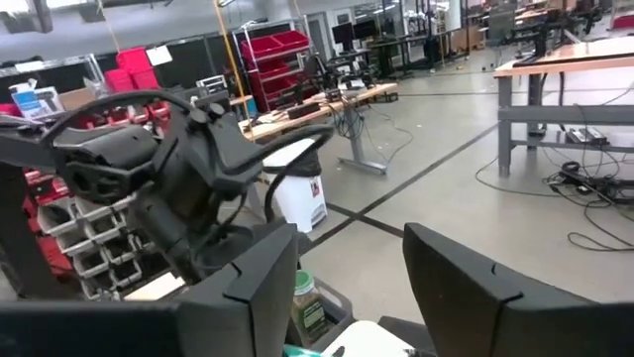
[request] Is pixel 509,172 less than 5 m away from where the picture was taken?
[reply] Yep
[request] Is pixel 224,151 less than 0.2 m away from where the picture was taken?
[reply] Nope
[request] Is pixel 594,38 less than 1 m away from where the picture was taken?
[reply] Nope
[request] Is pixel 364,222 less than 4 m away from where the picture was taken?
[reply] Yep
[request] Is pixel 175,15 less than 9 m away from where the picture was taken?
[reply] Yep
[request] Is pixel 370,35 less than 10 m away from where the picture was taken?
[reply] Yep
